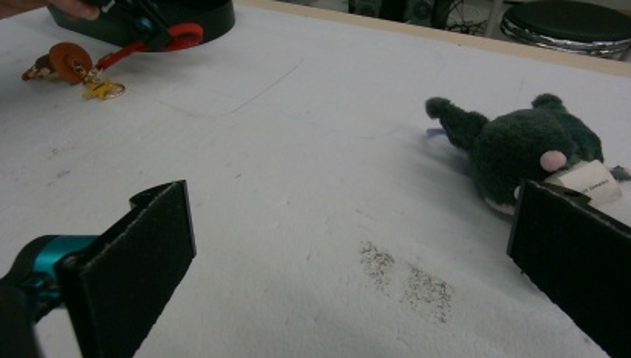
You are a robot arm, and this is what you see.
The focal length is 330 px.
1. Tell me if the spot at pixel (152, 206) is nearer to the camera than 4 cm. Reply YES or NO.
NO.
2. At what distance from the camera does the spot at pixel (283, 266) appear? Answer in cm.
17.7 cm.
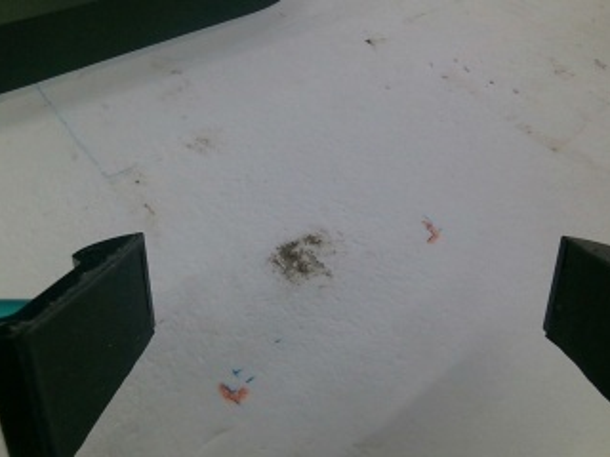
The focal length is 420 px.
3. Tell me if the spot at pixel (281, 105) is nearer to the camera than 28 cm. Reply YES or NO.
YES.
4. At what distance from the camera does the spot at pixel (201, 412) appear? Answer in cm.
12.5 cm.
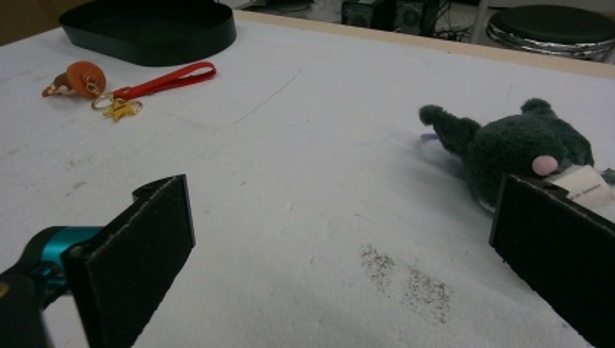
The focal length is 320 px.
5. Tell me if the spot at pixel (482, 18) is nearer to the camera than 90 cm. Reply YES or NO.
NO.
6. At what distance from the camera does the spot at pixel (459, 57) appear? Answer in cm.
35.1 cm.
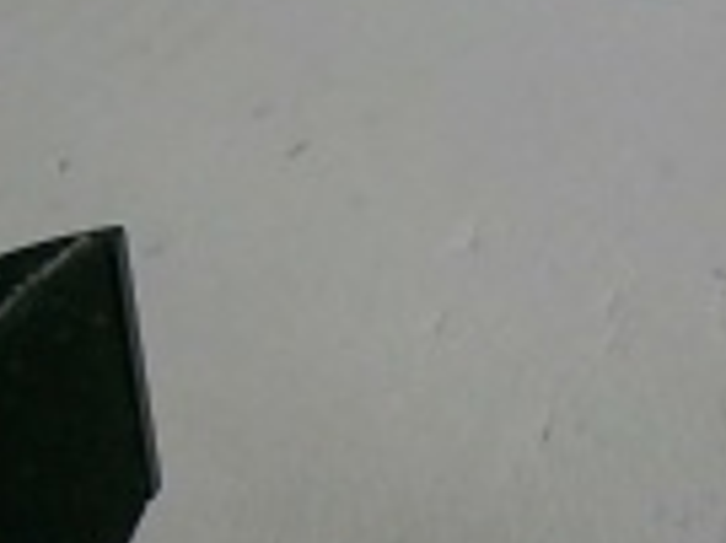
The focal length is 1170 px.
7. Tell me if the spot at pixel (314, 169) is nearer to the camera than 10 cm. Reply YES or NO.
NO.
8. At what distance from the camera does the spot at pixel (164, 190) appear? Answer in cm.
22.7 cm.
